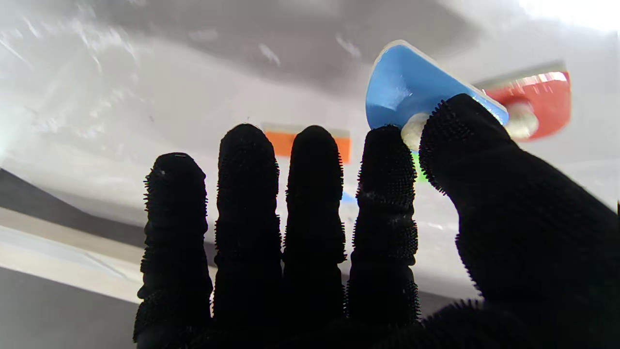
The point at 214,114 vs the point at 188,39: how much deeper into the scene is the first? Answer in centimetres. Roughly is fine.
5 centimetres
